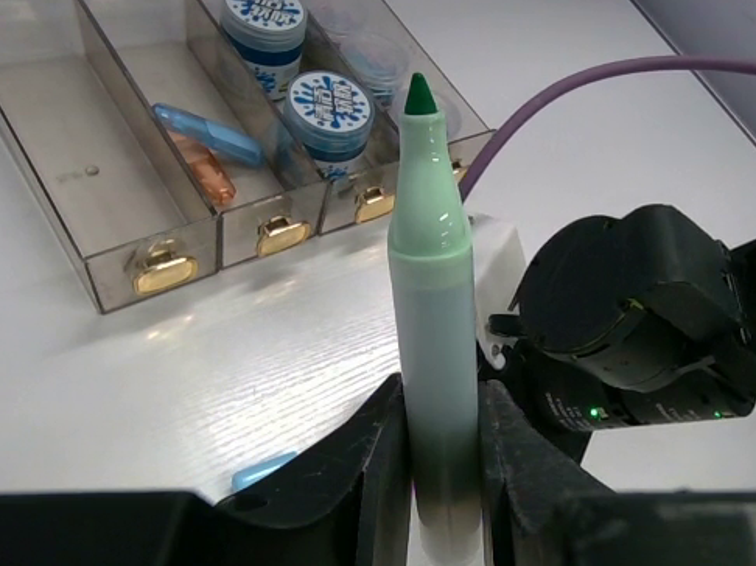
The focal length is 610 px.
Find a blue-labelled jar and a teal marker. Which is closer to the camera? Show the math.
Blue-labelled jar: pixel (265, 19), depth ≈ 45.9 cm
Teal marker: pixel (430, 244), depth ≈ 9.6 cm
Compare the depths: 9.6 < 45.9
Closer to the camera: teal marker
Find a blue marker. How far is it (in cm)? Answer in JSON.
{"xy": [223, 139], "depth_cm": 44.3}
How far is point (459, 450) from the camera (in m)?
0.115
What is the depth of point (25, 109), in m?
0.433
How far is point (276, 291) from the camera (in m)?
0.435
